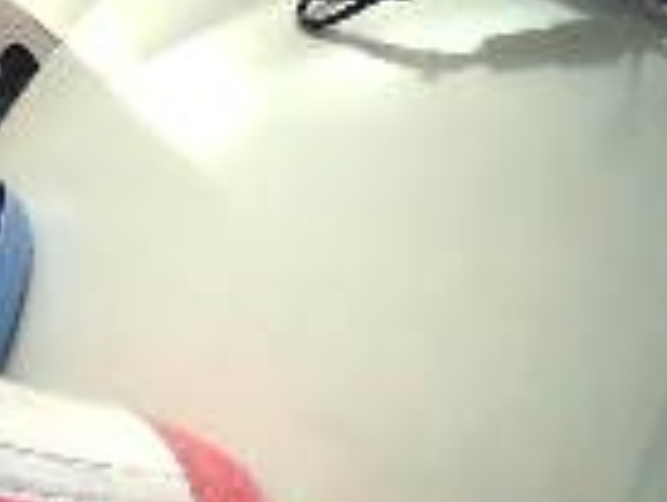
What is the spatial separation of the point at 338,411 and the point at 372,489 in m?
0.018

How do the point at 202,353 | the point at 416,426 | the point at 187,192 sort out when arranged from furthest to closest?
the point at 187,192 → the point at 202,353 → the point at 416,426

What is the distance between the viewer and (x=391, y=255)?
8.8 centimetres

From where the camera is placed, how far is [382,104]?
0.111 meters

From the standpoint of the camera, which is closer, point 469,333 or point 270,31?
point 469,333

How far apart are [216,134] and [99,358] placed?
0.099m

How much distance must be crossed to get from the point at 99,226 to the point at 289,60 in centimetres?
11.4

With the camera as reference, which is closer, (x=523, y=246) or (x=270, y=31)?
(x=523, y=246)

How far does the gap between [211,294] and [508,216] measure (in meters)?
0.080

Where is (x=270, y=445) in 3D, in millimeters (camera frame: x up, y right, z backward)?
(-44, -12, -77)

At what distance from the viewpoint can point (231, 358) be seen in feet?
0.299

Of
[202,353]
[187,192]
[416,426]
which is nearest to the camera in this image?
[416,426]

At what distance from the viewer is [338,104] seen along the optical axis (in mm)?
119

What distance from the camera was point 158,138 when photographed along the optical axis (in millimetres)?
158

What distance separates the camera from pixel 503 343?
0.231 feet

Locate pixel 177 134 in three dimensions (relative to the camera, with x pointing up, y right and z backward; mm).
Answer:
(55, -67, -152)

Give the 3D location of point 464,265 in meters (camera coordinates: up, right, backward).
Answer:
(-0.003, 0.028, -0.080)

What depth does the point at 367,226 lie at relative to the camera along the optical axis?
9.4 cm

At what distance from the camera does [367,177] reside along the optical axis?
101 millimetres

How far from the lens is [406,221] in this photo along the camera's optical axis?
0.091 meters

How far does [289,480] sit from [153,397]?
50 millimetres

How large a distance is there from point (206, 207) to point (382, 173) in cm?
6.1

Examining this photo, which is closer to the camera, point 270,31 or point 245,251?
point 245,251
